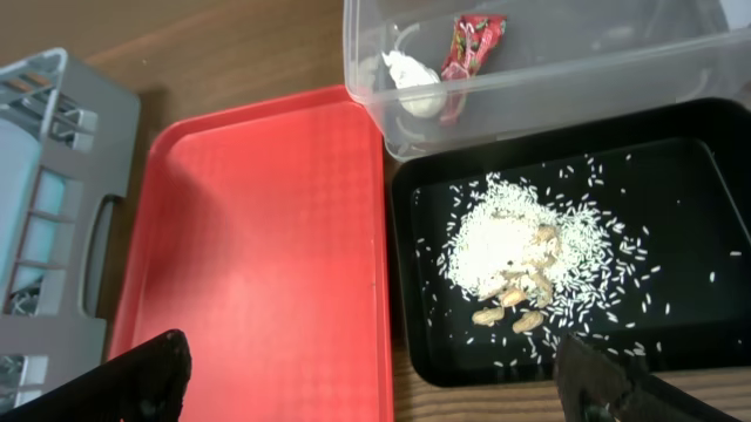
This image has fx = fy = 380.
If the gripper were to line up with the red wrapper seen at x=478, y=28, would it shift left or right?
Right
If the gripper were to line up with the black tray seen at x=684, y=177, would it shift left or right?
Right
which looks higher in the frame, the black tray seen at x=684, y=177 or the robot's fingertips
The black tray seen at x=684, y=177
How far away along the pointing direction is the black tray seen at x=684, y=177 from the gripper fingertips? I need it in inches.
8.6 in
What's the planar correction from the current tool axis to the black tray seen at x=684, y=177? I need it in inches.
9.9 in to the right, 1.3 in down
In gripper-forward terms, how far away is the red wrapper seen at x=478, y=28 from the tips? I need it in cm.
36.2 cm
